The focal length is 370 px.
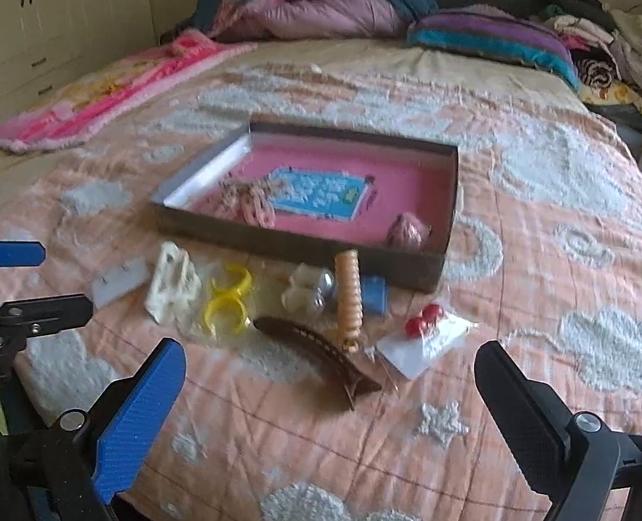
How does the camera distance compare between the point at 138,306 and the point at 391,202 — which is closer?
the point at 138,306

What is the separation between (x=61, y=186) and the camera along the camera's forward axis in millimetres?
480

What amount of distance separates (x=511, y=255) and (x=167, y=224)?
0.354 metres

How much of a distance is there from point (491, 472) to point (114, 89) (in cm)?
117.8

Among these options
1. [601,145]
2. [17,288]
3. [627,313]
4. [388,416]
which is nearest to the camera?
[388,416]

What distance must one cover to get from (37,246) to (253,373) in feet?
0.633

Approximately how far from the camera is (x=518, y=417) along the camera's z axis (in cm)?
8.0

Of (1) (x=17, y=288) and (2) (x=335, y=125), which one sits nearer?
(1) (x=17, y=288)

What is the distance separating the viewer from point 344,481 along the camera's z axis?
20.2 centimetres

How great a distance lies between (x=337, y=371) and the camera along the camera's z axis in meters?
0.241

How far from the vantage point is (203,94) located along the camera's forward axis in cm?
75.1

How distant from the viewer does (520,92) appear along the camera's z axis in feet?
2.500

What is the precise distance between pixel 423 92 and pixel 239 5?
971 mm

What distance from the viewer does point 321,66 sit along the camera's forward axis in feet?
2.942

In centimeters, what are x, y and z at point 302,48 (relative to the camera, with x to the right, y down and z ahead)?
(-7.0, -76.3, 116.1)

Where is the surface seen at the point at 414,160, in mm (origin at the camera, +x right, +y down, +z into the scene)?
(122, -130, 455)

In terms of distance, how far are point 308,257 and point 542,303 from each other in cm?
21.5

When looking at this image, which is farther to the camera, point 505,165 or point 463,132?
point 463,132

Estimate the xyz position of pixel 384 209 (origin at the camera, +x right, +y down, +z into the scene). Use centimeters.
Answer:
(6.8, -5.5, 38.7)

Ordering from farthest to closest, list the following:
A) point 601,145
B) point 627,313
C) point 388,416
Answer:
1. point 601,145
2. point 627,313
3. point 388,416

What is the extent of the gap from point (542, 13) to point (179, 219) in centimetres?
191.1

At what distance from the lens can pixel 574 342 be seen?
25.0 centimetres

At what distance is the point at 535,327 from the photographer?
0.873 feet
